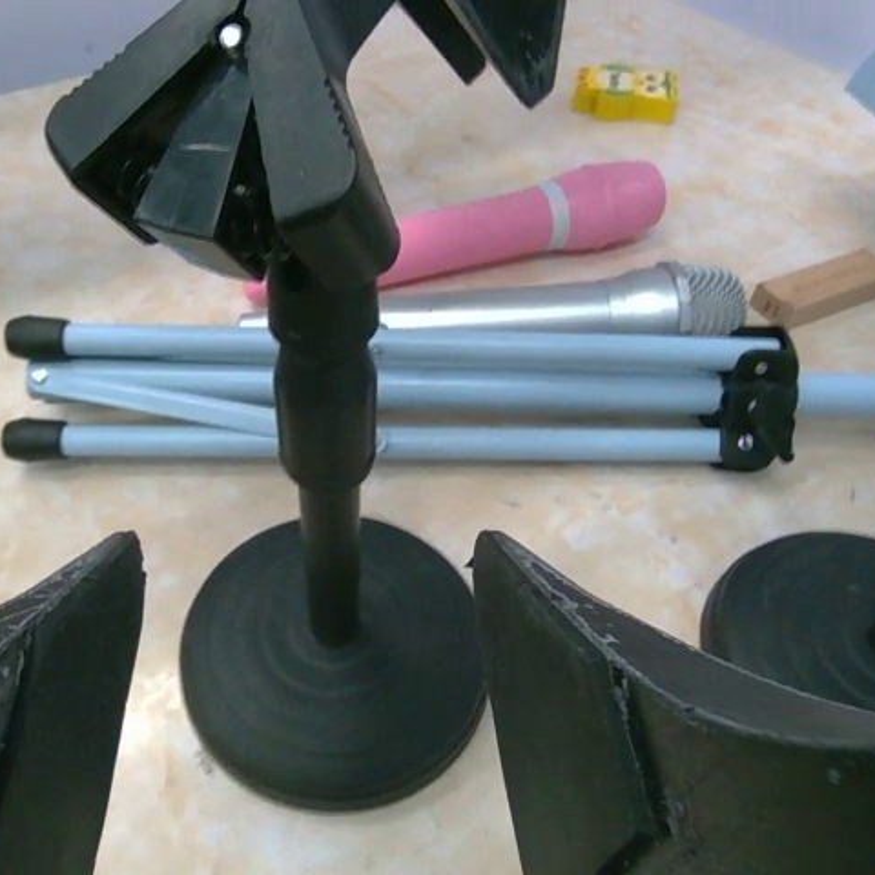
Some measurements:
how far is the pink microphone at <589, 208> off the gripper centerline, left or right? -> 144 mm to the right
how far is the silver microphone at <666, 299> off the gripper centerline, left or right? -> 155 mm to the right
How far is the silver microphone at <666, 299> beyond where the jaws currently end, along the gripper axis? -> approximately 196 mm
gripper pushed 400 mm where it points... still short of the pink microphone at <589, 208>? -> no
